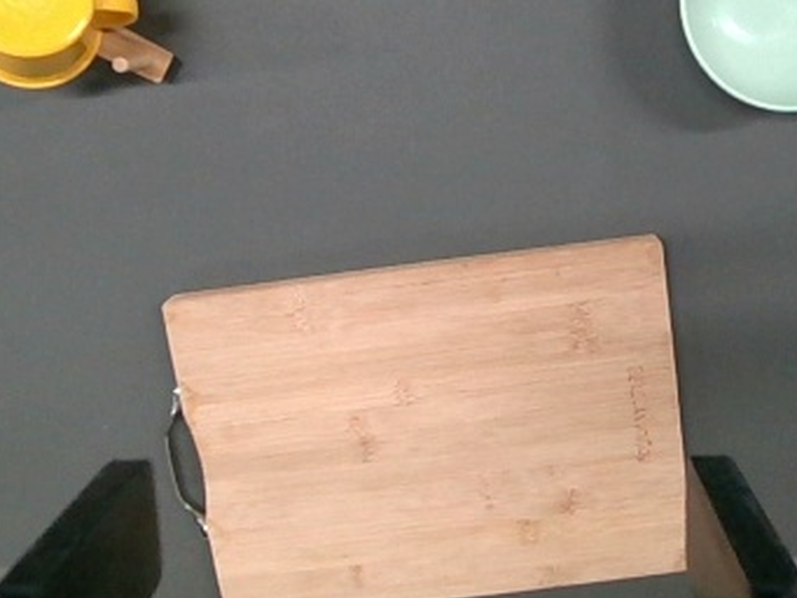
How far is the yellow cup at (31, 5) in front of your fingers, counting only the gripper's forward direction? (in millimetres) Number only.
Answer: 321
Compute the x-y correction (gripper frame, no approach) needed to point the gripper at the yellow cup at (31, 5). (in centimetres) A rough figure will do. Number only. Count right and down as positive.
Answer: [-23, -12]
